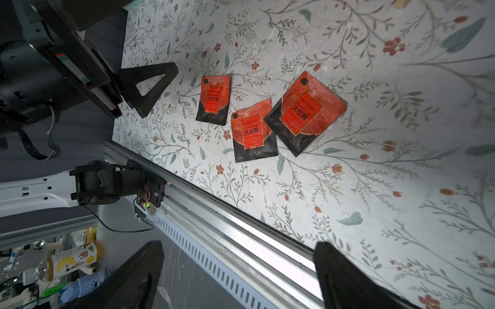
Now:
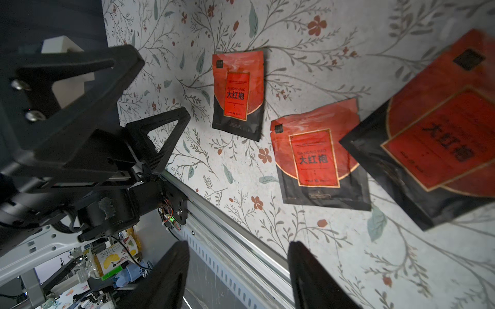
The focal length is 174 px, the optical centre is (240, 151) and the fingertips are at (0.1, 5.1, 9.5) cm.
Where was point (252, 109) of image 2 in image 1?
[222, 107]
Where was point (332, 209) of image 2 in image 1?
[261, 160]
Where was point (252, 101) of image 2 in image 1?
[222, 102]
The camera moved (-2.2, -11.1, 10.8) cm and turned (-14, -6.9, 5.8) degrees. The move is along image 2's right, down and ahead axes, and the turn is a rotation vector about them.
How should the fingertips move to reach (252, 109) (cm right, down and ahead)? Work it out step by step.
In image 1: (222, 107)
Lens distortion: small
With the camera's turn undone = (222, 107) rotated by (14, 6.9, -5.8) degrees = (235, 60)
Disparity in y = 60 - 109 = -49 px
Pixels from centre = 60 - 151 = -91 px
Depth = (focal length * move down - pixels from centre * move ahead) / disparity = (174 * (-11.1) - (-91) * 10.8) / (-49) = (-1931.4 - (-982.8)) / (-49) = -948.6 / (-49) = 19.4 cm
Right of the camera ≈ 1.4 cm
Down from the camera ≈ -4.3 cm
Offset = (right, down, depth) - fingertips = (1.4, -4.3, 19.4) - (0.1, 5.1, 9.5) = (1.3, -9.4, 9.9) cm
Between the fingers? no
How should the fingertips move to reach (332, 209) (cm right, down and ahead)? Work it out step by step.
In image 1: (261, 160)
Lens distortion: small
With the camera's turn undone = (261, 160) rotated by (14, 6.9, -5.8) degrees = (282, 113)
Disparity in y = 113 - 209 = -96 px
Pixels from centre = 113 - 151 = -38 px
Depth = (focal length * move down - pixels from centre * move ahead) / disparity = (174 * (-11.1) - (-38) * 10.8) / (-96) = (-1931.4 - (-410.4)) / (-96) = -1521 / (-96) = 15.8 cm
Right of the camera ≈ 8.4 cm
Down from the camera ≈ 5.0 cm
Offset = (right, down, depth) - fingertips = (8.4, 5.0, 15.8) - (0.1, 5.1, 9.5) = (8.3, -0.1, 6.3) cm
Between the fingers? no
